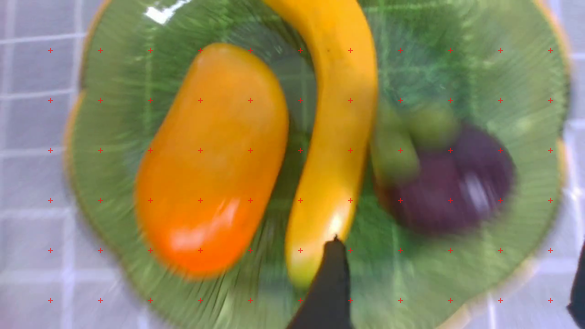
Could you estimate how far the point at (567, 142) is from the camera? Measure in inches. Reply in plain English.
That's 9.1 inches.
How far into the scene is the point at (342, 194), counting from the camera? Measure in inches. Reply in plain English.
I'd say 8.0 inches.
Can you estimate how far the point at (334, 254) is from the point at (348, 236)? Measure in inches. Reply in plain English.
Estimated: 5.3 inches.
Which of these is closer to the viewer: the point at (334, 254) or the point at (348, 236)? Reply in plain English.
The point at (334, 254).
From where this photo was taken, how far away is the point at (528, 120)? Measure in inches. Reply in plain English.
That's 8.9 inches.
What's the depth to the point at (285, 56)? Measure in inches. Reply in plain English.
Close to 10.0 inches.
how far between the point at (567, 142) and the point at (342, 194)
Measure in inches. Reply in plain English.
Estimated: 5.2 inches.
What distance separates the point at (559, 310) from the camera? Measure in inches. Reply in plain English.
8.7 inches or so.
